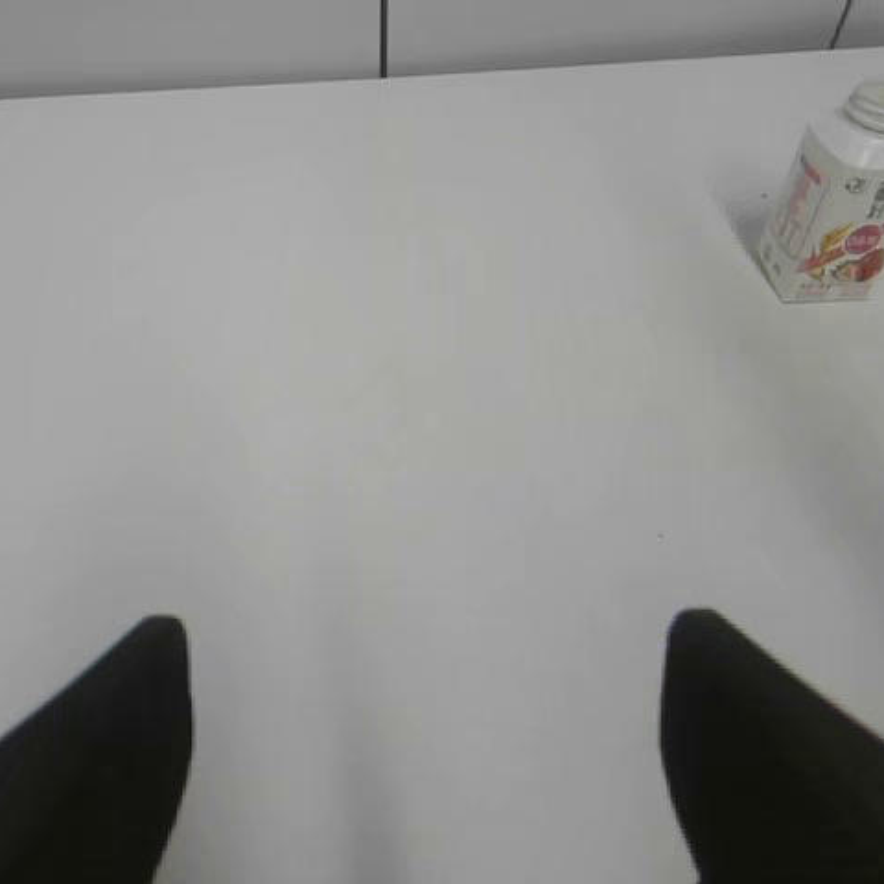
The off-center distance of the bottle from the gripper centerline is 7.3 inches right.
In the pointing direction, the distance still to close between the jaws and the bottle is 11.7 inches.
